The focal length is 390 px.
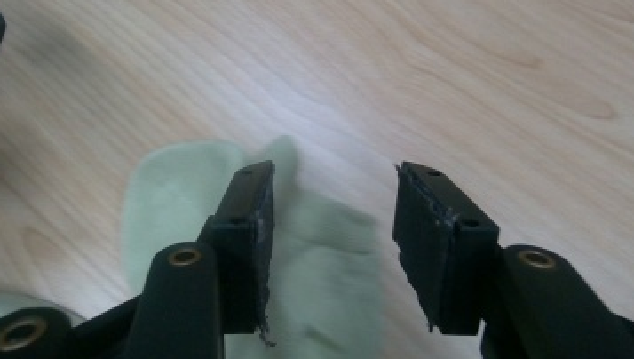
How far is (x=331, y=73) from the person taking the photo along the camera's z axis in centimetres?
19.1

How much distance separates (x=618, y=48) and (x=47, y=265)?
29.4cm

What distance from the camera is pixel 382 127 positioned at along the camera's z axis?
0.598ft

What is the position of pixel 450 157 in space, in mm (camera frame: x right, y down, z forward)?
(61, -10, 179)

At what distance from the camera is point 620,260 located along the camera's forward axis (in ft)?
0.55

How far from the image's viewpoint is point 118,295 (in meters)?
0.15

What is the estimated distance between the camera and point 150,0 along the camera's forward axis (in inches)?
7.92

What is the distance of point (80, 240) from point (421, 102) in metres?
0.17

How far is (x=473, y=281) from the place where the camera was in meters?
0.08

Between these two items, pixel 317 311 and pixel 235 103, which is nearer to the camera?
pixel 317 311

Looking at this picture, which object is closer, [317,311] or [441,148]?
[317,311]

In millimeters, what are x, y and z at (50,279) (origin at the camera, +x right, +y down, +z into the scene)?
(-106, 40, 148)

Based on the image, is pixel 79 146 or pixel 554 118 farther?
pixel 554 118

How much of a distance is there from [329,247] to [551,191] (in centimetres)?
10.4

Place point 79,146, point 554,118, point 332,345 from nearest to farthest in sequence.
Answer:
point 332,345 → point 79,146 → point 554,118

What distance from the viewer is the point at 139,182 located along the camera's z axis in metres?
0.17

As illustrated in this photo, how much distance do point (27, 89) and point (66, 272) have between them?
9.4cm

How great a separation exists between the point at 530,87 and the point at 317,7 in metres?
0.12

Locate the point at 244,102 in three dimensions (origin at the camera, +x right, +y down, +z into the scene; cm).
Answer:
(-3.5, -3.7, 18.2)

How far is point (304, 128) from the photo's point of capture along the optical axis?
179mm

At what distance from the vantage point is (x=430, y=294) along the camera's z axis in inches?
3.27

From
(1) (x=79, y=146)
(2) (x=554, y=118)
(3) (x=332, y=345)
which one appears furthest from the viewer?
(2) (x=554, y=118)

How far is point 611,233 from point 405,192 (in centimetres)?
13.1
